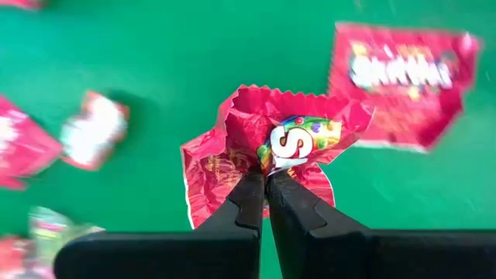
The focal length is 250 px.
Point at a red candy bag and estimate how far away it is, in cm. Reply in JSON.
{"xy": [405, 69], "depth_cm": 15.0}
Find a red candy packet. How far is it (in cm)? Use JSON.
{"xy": [29, 149], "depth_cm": 20.1}
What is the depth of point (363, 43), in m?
0.152
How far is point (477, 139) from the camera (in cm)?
16.1
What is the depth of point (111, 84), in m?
0.186
